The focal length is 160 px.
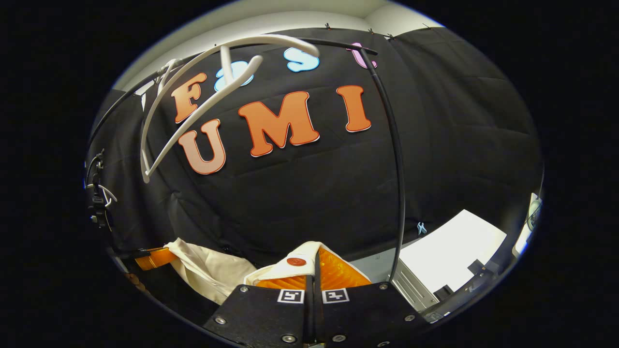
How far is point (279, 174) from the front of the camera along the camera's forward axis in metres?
0.869

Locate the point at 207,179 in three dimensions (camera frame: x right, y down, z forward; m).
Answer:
(-0.662, 0.011, 0.833)

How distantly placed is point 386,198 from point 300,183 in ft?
2.085

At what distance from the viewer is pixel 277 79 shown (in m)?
0.708

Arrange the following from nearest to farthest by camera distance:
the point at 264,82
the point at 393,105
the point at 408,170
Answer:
1. the point at 264,82
2. the point at 393,105
3. the point at 408,170

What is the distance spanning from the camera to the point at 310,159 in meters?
0.866

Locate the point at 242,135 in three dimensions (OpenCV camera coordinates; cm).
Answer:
(-38.0, -26.7, 76.5)

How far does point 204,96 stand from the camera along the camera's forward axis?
25.97 inches

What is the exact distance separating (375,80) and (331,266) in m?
0.425

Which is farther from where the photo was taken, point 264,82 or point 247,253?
point 247,253

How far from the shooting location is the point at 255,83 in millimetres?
695

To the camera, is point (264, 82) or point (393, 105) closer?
point (264, 82)

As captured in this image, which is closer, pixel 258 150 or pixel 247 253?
pixel 258 150

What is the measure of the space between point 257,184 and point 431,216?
1.547 m

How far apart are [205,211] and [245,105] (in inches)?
34.74

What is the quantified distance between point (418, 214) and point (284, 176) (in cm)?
122.1

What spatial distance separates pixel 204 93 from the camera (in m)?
0.654

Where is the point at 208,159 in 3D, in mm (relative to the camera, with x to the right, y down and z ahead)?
(-624, -130, 783)

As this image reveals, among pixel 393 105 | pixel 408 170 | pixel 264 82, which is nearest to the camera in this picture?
pixel 264 82

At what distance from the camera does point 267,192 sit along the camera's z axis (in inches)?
35.31

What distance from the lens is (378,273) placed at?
898 mm

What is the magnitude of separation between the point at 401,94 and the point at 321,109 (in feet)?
2.191

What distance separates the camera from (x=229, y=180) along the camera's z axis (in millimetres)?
846
